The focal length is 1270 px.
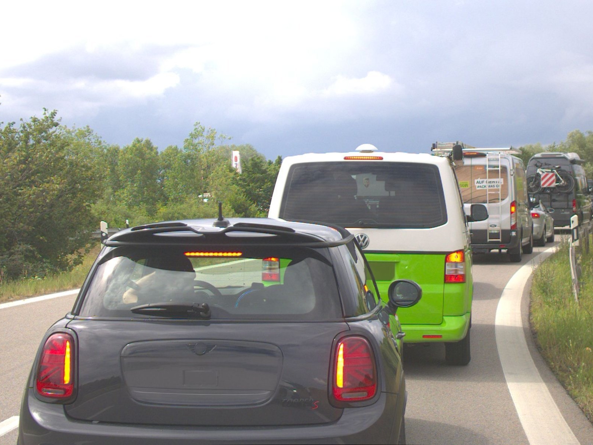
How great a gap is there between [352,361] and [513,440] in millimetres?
3097

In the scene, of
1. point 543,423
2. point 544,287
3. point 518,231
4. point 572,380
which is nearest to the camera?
point 543,423

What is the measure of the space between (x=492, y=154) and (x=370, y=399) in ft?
75.4

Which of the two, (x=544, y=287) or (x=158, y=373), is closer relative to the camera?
(x=158, y=373)

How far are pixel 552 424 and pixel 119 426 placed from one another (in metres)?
4.20

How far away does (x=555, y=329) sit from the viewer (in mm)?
14778

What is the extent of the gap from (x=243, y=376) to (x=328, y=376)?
0.35m

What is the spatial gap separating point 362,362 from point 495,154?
903 inches

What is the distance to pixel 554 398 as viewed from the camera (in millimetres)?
9769

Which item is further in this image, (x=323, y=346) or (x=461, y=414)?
(x=461, y=414)

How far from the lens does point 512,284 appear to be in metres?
22.1

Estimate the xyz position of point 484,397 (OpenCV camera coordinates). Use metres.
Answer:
(1.46, 1.35, 9.84)

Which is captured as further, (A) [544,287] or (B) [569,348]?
(A) [544,287]

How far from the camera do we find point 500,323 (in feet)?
51.1

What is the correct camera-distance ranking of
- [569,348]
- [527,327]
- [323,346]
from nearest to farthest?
[323,346]
[569,348]
[527,327]

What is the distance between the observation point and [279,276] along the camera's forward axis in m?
5.36

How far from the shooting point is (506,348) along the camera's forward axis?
12956 mm

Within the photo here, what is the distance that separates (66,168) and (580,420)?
27243 millimetres

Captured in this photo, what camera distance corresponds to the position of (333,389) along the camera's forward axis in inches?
207

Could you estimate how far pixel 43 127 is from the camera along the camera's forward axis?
3476cm

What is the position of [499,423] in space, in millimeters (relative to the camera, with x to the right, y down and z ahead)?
(1383, 1363, 8668)

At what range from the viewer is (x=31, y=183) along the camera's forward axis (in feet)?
107

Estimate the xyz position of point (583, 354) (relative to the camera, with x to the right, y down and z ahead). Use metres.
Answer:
(2.76, 1.26, 12.15)
